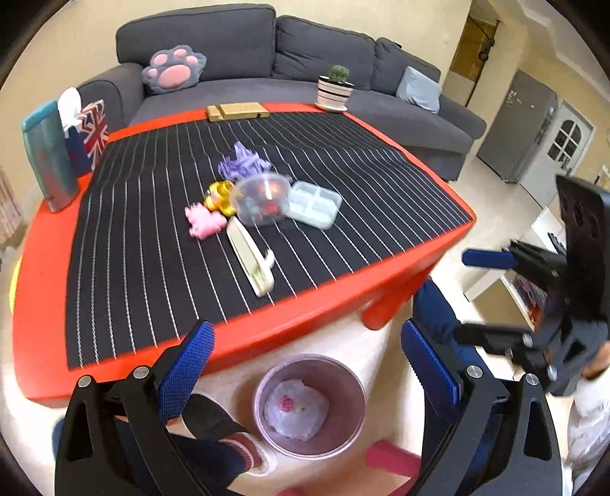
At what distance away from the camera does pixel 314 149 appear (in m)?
0.35

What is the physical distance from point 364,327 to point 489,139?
3.38 m

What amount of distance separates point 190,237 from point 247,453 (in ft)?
1.36

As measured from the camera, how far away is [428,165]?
127.4 cm

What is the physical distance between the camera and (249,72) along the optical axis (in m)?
0.88

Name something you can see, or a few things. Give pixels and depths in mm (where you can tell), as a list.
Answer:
- pale compartment tray [313,204]: 251 mm
- clear plastic bowl [261,198]
- round bin [345,385]: 432 mm
- teal flask [48,157]
- grey sofa [236,46]
- cream hook [252,263]: 184 mm

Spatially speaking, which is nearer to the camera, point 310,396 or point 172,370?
point 172,370

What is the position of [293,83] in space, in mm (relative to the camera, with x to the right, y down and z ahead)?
(-64, -842, 900)

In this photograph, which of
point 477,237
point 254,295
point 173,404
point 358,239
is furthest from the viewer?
point 477,237

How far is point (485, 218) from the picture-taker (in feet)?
4.47

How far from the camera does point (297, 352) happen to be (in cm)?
61.5

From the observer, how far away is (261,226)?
233mm

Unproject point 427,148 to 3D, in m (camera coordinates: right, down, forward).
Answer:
(0.716, -0.652, 1.153)

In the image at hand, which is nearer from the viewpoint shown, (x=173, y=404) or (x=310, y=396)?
(x=173, y=404)

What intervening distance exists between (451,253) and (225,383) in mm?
1111

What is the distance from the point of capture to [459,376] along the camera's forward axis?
0.06 metres

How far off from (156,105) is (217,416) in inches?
36.93

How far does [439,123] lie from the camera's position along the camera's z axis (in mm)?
1079
